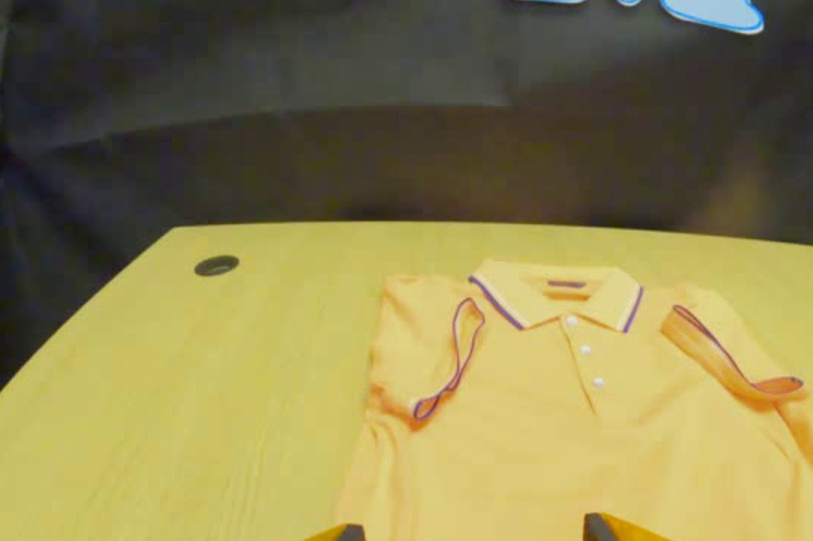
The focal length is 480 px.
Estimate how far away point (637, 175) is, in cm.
64.5
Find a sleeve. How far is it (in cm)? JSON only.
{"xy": [428, 337], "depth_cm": 41.8}
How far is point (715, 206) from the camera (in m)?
0.67
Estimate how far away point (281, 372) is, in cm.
36.0
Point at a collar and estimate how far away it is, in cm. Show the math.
Pixel: (607, 296)
Edges: (485, 293), (640, 303)
Apparent span = sqrt((640 - 485)^2 + (303 - 293)^2) = 155 px
Actual span: about 16.3 cm
Distance from the camera = focal length * actual span / apparent span = 480 * 16.3 / 155 = 50.5 cm
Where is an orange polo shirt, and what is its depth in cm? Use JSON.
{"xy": [580, 393], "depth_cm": 35.1}
